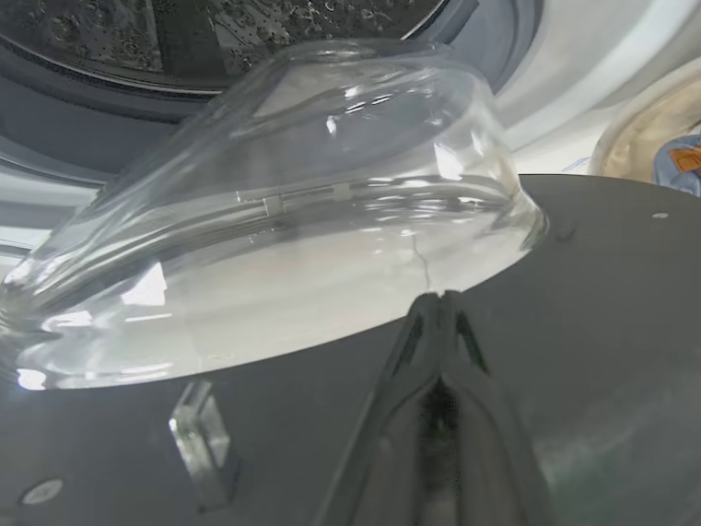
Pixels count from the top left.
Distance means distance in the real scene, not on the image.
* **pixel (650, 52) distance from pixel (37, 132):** 0.386m.
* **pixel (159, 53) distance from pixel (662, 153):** 0.442m.
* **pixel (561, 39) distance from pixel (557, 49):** 0.012m.
